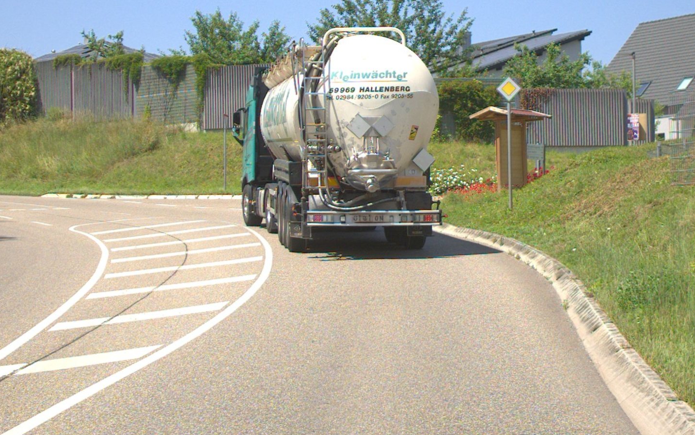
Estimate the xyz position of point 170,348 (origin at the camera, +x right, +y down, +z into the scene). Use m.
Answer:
(-1.58, 1.16, 14.84)

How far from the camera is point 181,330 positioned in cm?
1645

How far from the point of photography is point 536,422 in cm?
1058

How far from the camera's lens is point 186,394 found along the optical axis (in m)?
11.8

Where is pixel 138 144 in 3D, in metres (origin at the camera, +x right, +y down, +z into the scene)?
(-9.63, -3.34, 76.28)

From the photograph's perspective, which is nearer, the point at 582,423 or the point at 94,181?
the point at 582,423

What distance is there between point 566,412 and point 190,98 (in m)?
68.7

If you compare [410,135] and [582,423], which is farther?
[410,135]

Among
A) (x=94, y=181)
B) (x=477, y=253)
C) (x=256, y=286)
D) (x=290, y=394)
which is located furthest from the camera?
(x=94, y=181)

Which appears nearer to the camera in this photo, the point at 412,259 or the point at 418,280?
the point at 418,280

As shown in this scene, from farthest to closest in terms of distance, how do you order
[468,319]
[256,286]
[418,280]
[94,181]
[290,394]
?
[94,181] > [418,280] > [256,286] > [468,319] > [290,394]

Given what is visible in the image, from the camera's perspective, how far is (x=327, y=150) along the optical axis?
2752 cm

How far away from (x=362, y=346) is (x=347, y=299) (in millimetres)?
5214

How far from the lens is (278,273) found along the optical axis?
2514 cm

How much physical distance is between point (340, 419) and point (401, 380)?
1.97m

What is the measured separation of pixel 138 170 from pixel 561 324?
5892cm

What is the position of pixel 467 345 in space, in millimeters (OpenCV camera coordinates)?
(1114, 1175, 15325)

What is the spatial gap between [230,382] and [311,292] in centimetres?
905

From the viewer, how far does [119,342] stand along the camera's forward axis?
15.4 m

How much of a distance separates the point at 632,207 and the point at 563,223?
3.64 m

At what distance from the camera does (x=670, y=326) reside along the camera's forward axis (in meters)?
13.6

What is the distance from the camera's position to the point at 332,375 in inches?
509

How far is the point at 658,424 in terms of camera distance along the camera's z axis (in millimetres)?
10006
